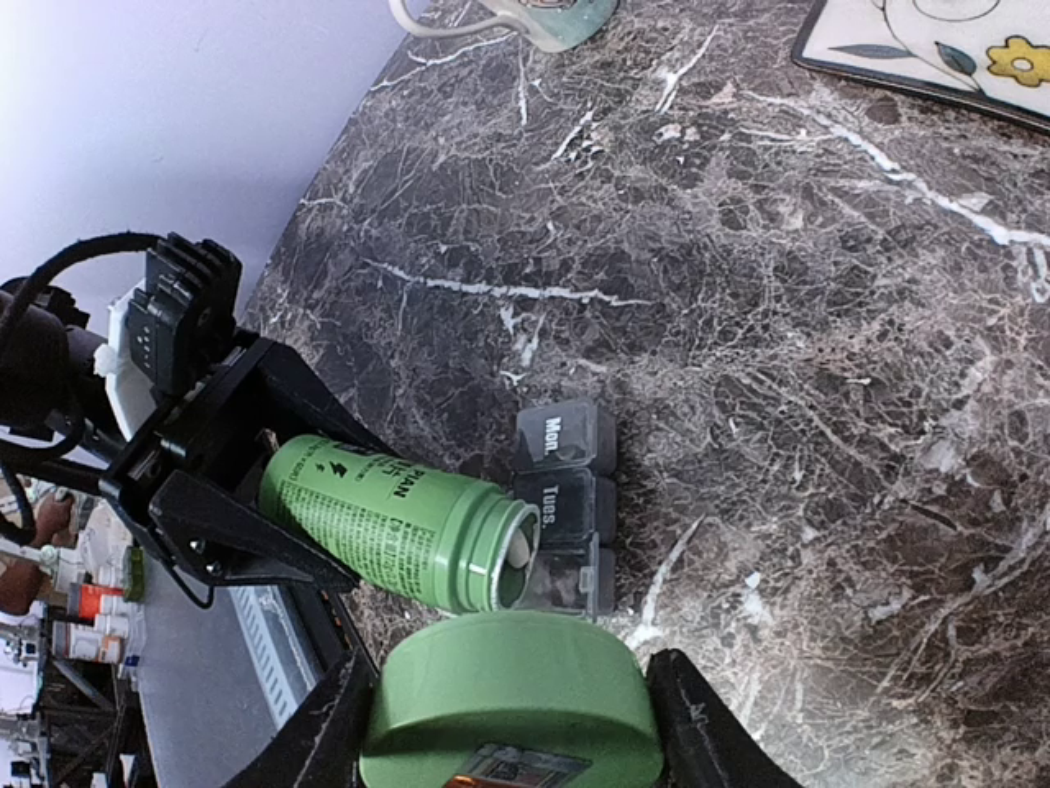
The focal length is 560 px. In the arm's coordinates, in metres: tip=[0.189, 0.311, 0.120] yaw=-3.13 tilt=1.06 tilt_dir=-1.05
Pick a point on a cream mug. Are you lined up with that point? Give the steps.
Cream mug: pixel (555, 25)
Spot straight below the gripper: (511, 680)
Gap right in the picture ≈ -0.033 m (as if seen from straight overhead; perspective puts the point's pixel right of the landing spot)
Gap up in the picture ≈ 0.367 m
Picture right, in the arm's axes = (cos(yaw), sin(yaw)) = (cos(-3.13), sin(-3.13)) = (-1.000, -0.012)
Picture up, in the arm's axes = (-sin(yaw), cos(yaw)) = (0.012, -1.000)
Move = gap right × picture right + gap up × picture up = -0.033 × (-1.000, -0.012) + 0.367 × (0.012, -1.000) = (0.037, -0.367) m
Goal = tip + move = (0.189, 0.311) + (0.037, -0.367) = (0.226, -0.056) m
Length of the move = √(0.037² + (-0.367)²) = 0.369 m
Lined up (within 0.02 m)? 0.369 ≥ 0.02, so no
